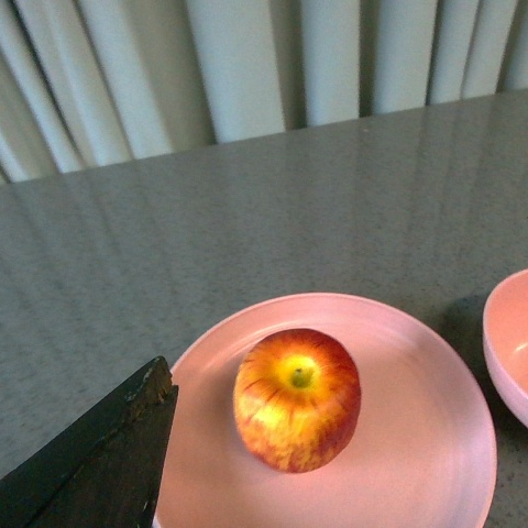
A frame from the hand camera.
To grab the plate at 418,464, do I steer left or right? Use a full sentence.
Aligning the TCP with the plate at 418,464 requires a shift to the right.
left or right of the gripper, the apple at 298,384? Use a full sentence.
The apple at 298,384 lies to the gripper's left.
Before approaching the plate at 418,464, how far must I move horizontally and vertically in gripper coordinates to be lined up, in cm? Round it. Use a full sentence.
To center the plate at 418,464 on the tool axis, the gripper moves 6 centimeters right and 15 centimeters down.
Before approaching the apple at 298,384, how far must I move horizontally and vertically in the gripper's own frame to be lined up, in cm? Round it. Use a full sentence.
In gripper coordinates, pointing the fingers straight at the apple at 298,384 calls for a shift of 1 centimeter left and 9 centimeters down.
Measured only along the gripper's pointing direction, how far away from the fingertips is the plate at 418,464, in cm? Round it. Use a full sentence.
Only counting the approach direction, the plate at 418,464 is forward of the fingertip plane by 8 centimeters.
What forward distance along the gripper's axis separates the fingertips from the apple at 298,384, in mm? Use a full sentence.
Along the tool axis, the apple at 298,384 sits beyond the tool tip by 85 millimeters.
